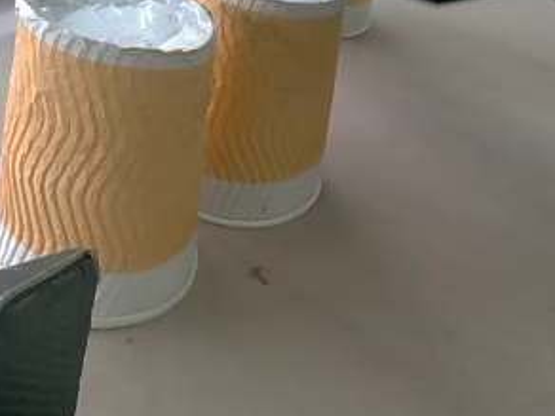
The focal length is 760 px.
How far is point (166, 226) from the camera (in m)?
0.220
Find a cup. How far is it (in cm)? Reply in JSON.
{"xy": [113, 44], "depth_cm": 19.2}
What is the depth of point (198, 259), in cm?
25.3
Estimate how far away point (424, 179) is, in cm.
32.7
